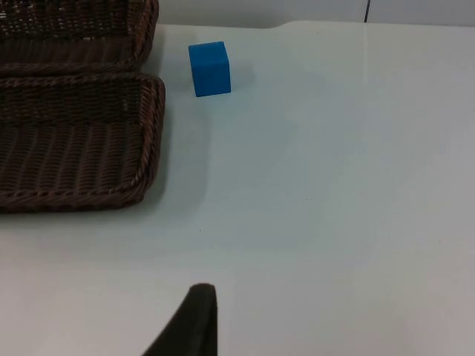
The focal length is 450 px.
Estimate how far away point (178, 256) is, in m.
0.454
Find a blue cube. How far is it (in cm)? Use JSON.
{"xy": [208, 57], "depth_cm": 58.9}
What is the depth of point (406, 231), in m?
0.461
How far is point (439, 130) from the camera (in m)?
0.556
